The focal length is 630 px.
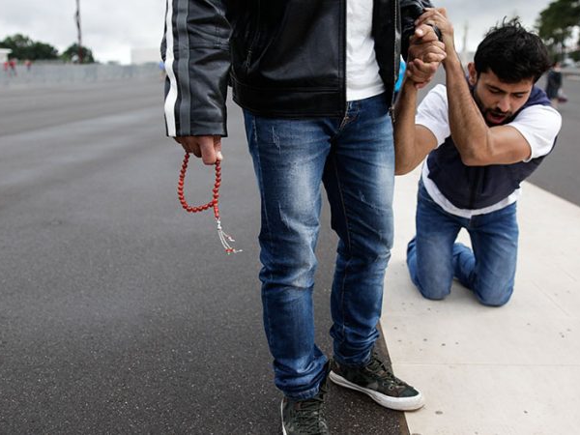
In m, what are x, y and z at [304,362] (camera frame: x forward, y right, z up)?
(2.15, 0.05, -0.49)

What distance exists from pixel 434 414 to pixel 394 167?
3.07 ft

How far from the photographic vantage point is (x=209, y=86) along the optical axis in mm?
1813

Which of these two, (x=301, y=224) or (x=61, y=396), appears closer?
(x=301, y=224)

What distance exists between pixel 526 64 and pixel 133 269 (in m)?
2.58

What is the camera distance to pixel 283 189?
77.3 inches

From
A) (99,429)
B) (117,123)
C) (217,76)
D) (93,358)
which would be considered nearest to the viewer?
(217,76)

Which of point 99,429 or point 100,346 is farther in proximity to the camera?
point 100,346

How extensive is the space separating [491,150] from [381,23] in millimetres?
1023

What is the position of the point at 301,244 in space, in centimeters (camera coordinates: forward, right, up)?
(201, 4, -8)

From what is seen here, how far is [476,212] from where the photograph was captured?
336 centimetres

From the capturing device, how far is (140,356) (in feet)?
9.28

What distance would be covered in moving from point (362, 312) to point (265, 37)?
3.51ft

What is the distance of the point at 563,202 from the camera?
235 inches

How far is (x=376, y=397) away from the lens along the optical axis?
2.42m

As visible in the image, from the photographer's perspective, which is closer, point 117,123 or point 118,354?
point 118,354

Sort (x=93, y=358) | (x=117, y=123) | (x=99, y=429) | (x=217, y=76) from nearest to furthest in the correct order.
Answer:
(x=217, y=76) → (x=99, y=429) → (x=93, y=358) → (x=117, y=123)

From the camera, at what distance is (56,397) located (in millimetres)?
2483

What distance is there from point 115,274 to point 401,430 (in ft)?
7.36

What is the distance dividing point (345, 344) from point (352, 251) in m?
0.40

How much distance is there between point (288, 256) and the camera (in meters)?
2.01

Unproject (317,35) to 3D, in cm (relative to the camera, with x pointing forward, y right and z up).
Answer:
(191, 8, 55)

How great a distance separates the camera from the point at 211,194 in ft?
20.6
